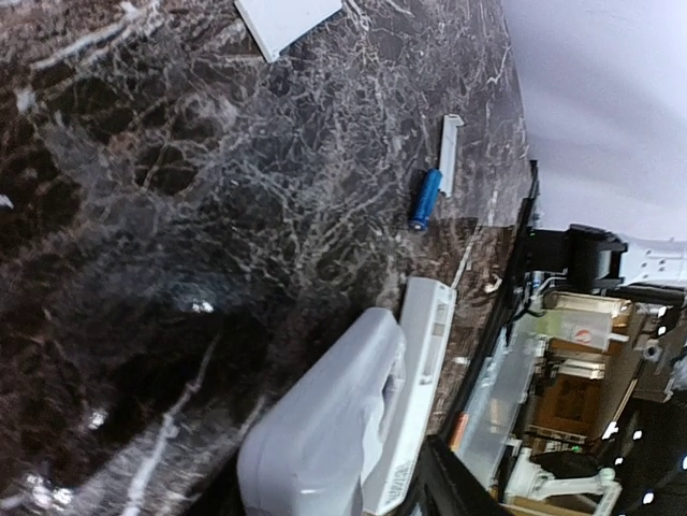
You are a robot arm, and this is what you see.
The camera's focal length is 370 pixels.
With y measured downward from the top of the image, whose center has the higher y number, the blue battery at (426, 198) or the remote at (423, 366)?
The remote.
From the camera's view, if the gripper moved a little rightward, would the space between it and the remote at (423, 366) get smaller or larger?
Smaller.
